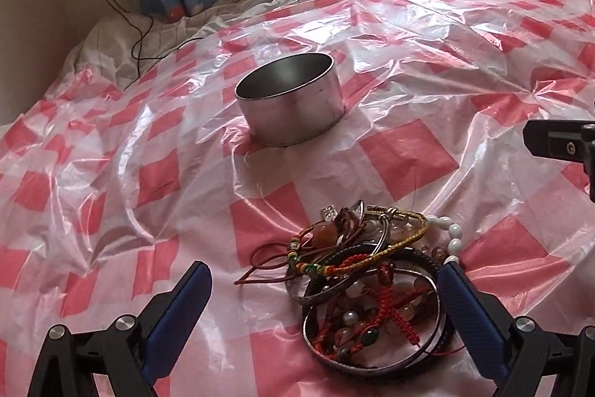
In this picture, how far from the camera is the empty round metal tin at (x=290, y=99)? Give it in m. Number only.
0.218
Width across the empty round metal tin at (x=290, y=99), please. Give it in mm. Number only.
90
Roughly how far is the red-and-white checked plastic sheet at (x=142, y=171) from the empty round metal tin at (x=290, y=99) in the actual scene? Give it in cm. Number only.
19.3
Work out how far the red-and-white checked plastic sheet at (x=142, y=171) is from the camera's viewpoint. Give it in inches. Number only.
10.7
